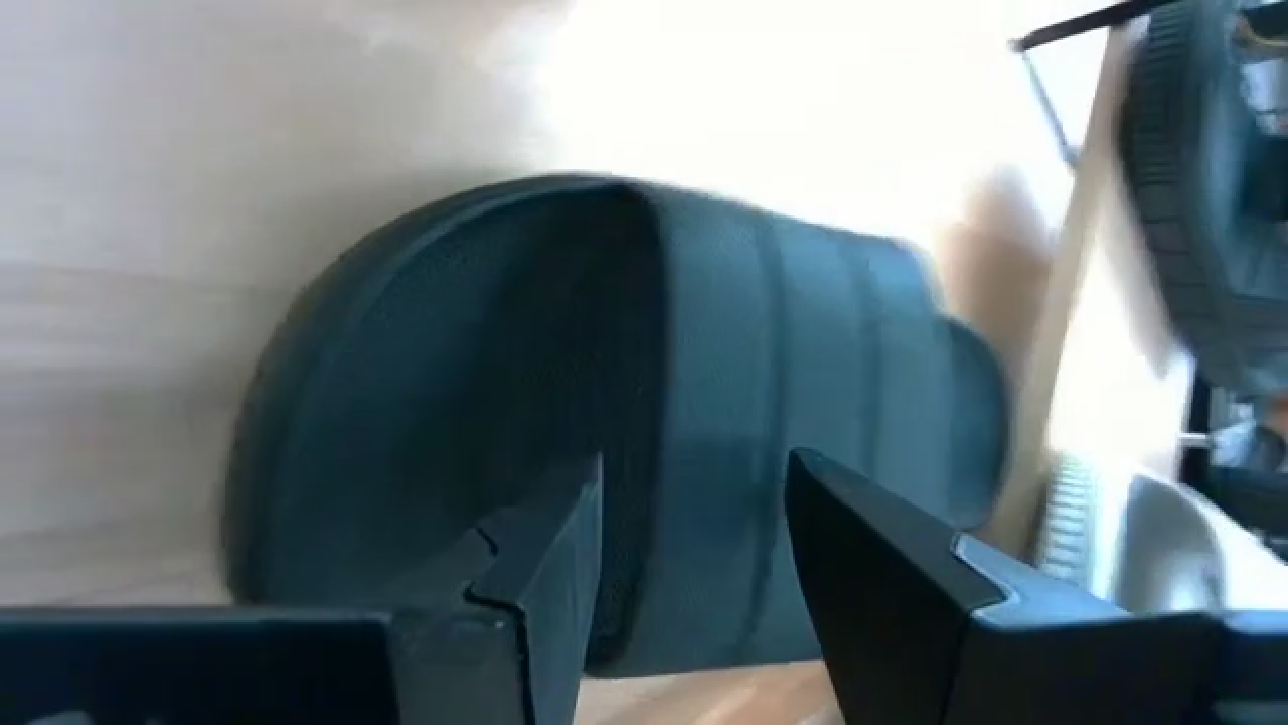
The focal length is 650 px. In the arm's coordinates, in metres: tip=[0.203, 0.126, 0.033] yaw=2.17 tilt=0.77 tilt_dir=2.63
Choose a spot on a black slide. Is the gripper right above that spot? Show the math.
Black slide: at (574, 319)
Where the gripper would land: (708, 481)
Gap right in the image ≈ -0.010 m
Gap up in the image ≈ 0.028 m
Image right, in the arm's axes = (cos(yaw), sin(yaw)) = (cos(2.17), sin(2.17)) = (-0.564, 0.826)
Image up, in the arm's axes = (-sin(yaw), cos(yaw)) = (-0.826, -0.564)
Move = gap right × image right + gap up × image up = -0.010 × (-0.564, 0.826) + 0.028 × (-0.826, -0.564) = (-0.017, -0.024) m
Goal = tip + move = (0.203, 0.126) + (-0.017, -0.024) = (0.186, 0.102) m
Distance to move = √((-0.017)² + (-0.024)²) = 0.029 m
Lined up (within 0.02 m)? 0.029 ≥ 0.02, so no
